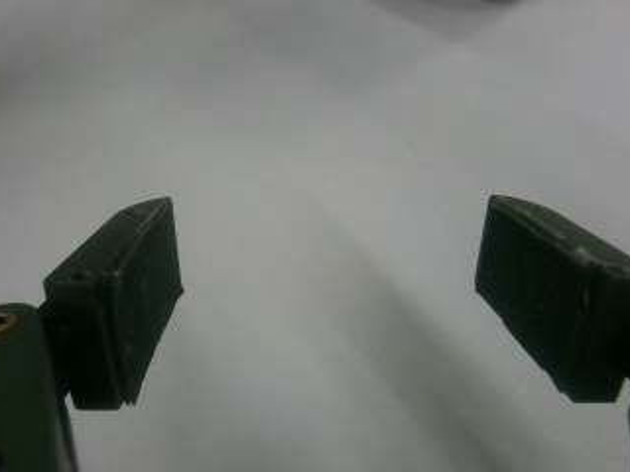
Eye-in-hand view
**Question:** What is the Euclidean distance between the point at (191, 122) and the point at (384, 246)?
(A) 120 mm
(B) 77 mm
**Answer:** A

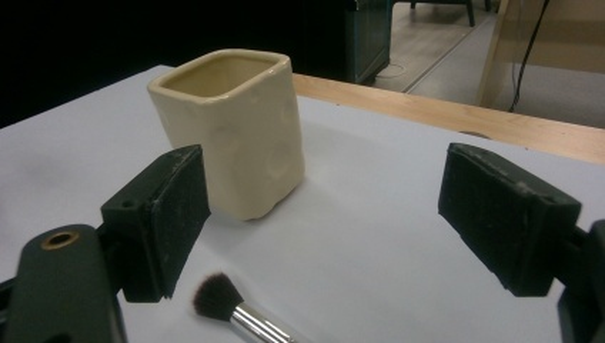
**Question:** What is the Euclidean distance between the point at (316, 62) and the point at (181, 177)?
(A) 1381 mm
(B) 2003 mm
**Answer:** A

